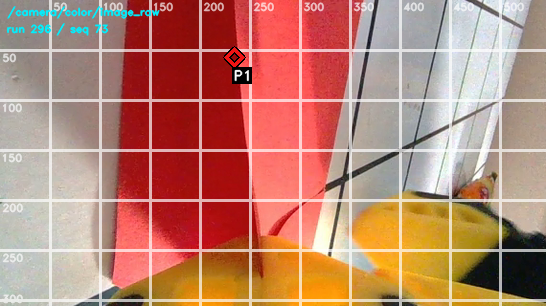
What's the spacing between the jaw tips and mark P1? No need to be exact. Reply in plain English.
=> Mark P1 is 2 inches away.
